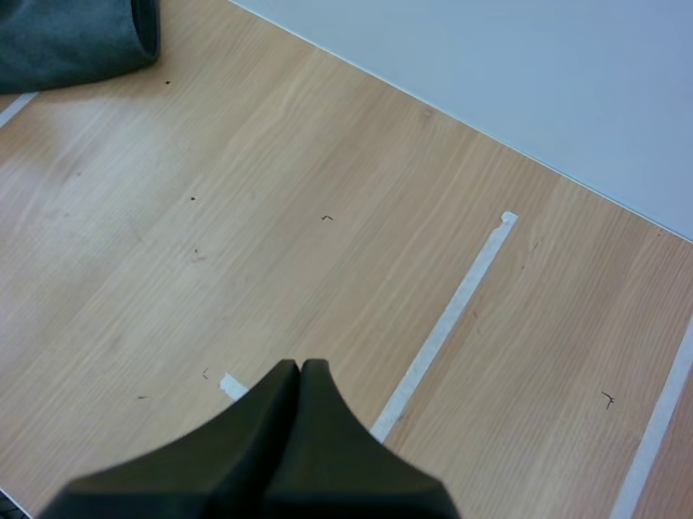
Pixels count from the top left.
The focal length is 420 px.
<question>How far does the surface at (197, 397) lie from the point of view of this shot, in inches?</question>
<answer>Roughly 12.3 in from the viewpoint.</answer>
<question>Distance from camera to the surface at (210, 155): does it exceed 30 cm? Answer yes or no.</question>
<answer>Yes</answer>
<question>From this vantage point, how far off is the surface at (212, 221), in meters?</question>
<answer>Maybe 0.359 m.</answer>
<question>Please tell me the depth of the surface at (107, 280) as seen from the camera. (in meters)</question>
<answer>I'd estimate 0.343 m.</answer>
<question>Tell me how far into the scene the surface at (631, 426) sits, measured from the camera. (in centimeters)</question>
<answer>About 30.2 cm.</answer>
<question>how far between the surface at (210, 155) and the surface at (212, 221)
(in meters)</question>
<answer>Estimated: 0.066 m.</answer>
